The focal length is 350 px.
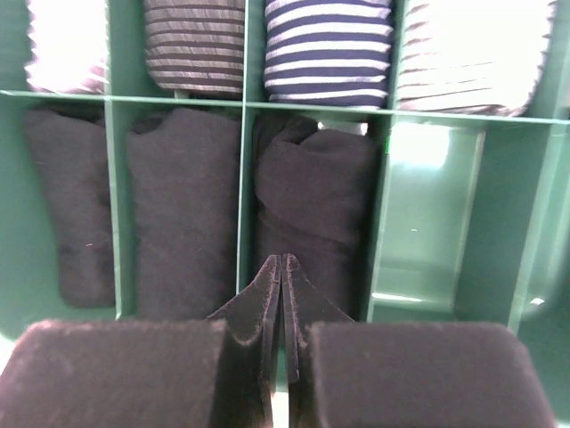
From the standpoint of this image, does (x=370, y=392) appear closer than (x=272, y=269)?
Yes

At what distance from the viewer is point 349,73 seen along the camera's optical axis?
0.141 meters

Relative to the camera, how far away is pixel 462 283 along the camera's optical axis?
0.202 meters

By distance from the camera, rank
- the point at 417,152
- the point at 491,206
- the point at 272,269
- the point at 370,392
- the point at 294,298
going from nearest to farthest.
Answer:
the point at 370,392 < the point at 294,298 < the point at 272,269 < the point at 491,206 < the point at 417,152

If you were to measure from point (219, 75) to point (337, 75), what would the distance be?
50 millimetres

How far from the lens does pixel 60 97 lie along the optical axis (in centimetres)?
15.4

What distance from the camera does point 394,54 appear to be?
0.458 feet

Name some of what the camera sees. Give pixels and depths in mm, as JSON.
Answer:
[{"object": "black soft-fabric boxer briefs", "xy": [312, 196], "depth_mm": 146}, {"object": "green plastic divider tray", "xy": [427, 223], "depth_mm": 207}]

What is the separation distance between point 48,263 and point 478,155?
245mm

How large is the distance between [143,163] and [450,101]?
5.06 inches

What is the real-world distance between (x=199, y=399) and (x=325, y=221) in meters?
0.116

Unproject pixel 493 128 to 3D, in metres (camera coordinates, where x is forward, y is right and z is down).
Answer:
(0.177, 0.107, -0.045)

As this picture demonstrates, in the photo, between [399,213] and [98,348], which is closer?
[98,348]

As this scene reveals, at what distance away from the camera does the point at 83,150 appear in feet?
0.532

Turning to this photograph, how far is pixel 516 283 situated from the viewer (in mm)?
144

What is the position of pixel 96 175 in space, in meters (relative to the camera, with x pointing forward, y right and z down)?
(0.166, -0.090, -0.020)

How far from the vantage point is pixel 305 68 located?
14.2cm

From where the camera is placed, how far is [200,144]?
0.470 feet
